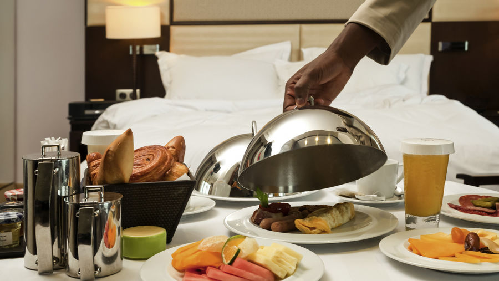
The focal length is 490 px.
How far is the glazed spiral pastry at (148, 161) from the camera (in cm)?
87.1
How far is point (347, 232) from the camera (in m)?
0.89
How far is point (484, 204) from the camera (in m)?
1.03
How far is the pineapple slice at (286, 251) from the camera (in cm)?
68.8
